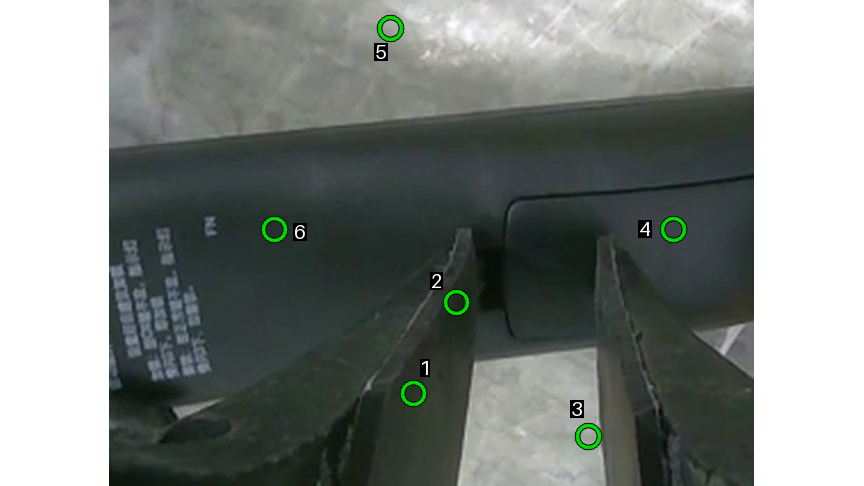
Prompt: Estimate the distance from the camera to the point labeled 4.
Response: Roughly 15.3cm.

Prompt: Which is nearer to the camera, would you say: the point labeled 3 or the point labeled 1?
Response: Looks like the point labeled 1.

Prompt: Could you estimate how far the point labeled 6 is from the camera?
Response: About 15.0cm.

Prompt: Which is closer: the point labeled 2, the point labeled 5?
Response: That would be the point labeled 2.

